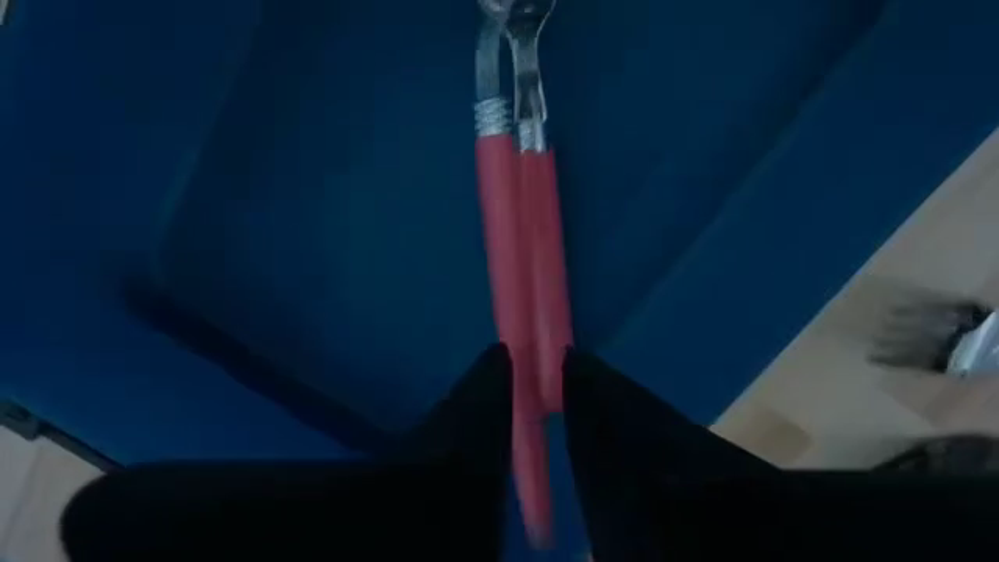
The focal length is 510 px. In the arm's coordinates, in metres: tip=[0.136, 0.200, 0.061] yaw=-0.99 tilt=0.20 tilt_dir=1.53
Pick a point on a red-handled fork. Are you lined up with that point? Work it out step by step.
Red-handled fork: pixel (540, 234)
Where the gripper would land: (564, 299)
Offset right in the image ≈ -0.008 m
Offset up in the image ≈ 0.022 m
Image right, in the arm's axes = (cos(yaw), sin(yaw)) = (cos(-0.99), sin(-0.99)) = (0.549, -0.836)
Image up, in the arm's axes = (-sin(yaw), cos(yaw)) = (0.836, 0.549)
Move = offset right * image right + offset up * image up = -0.008 * (0.549, -0.836) + 0.022 * (0.836, 0.549) = (0.014, 0.019) m
Goal = tip + move = (0.136, 0.200) + (0.014, 0.019) = (0.150, 0.219) m
Length of the move = sqrt(0.014^2 + 0.019^2) = 0.024 m
Lined up (within 0.02 m)? 0.024 >= 0.02, so no
